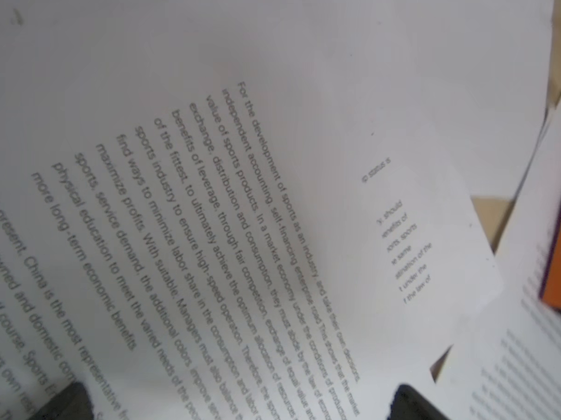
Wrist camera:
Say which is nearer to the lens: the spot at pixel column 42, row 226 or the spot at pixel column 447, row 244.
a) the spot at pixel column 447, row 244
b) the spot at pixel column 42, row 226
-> b
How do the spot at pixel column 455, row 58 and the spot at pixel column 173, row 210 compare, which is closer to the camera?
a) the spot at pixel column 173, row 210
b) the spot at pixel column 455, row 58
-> a
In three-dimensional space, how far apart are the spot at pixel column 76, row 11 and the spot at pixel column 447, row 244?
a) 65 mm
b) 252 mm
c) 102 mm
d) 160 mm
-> d
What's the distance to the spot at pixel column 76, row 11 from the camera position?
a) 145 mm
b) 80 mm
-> b
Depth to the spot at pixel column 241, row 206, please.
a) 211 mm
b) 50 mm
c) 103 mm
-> c
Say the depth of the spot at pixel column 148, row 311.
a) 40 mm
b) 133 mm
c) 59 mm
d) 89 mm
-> d
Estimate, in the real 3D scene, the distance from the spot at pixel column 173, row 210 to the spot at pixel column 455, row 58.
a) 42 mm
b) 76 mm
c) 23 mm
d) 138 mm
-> d
